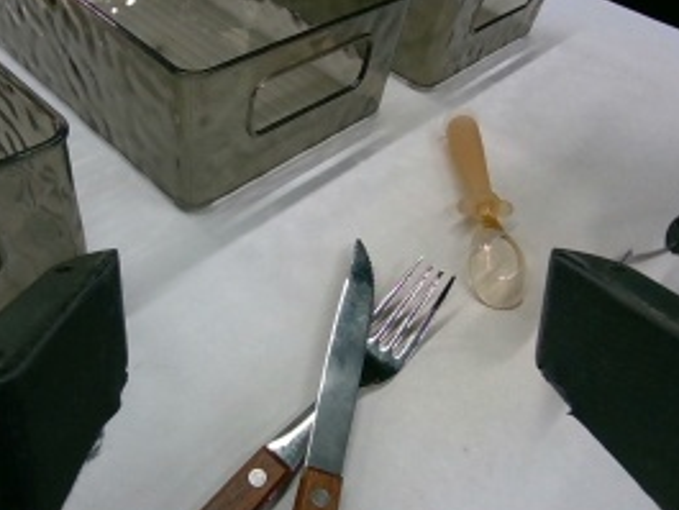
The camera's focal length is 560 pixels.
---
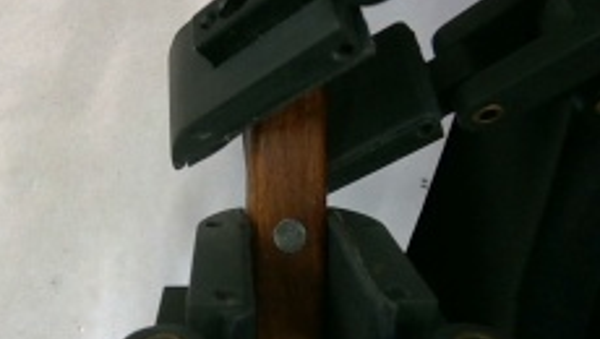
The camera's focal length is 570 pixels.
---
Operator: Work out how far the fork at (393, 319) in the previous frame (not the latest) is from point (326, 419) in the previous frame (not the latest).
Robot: 2.3 inches
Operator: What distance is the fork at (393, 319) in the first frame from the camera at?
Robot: 9.6 inches
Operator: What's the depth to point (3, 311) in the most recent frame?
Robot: 5.2 inches
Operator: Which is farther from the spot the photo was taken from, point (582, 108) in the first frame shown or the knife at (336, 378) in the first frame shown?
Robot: point (582, 108) in the first frame shown
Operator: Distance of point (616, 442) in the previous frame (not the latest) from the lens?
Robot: 3.3 inches
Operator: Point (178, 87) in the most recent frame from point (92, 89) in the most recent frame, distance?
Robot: 2.4 inches
